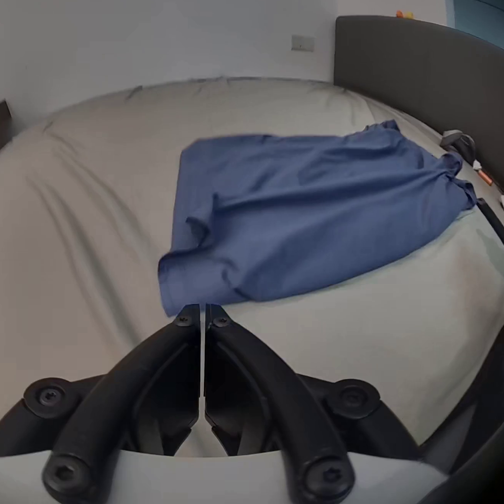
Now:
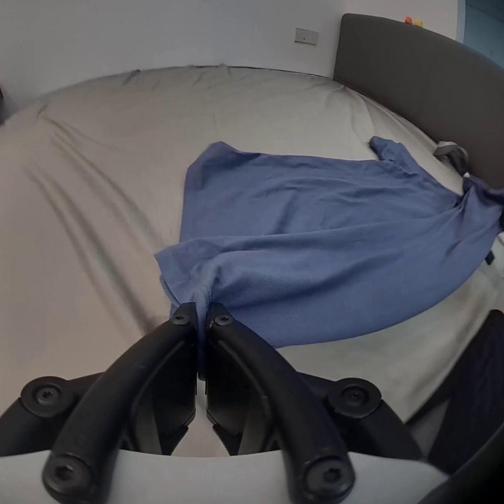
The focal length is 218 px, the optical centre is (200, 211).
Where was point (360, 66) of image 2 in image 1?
[358, 67]
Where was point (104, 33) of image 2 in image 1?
[105, 51]
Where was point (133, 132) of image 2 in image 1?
[131, 140]
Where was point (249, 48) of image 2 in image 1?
[247, 59]
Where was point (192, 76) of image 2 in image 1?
[192, 89]
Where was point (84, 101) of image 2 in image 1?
[87, 117]
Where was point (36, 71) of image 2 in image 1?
[42, 90]
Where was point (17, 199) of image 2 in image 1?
[17, 206]
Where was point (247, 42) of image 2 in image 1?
[245, 52]
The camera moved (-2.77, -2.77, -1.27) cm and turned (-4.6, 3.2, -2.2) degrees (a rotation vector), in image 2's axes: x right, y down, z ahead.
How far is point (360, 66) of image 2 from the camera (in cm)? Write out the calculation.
Same point in image 1: (358, 67)
Lens distortion: too large to triangulate
Depth ≈ 85.3 cm
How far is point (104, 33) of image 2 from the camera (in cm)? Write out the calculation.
Same point in image 1: (105, 51)
Lens distortion: too large to triangulate
Depth ≈ 84.4 cm
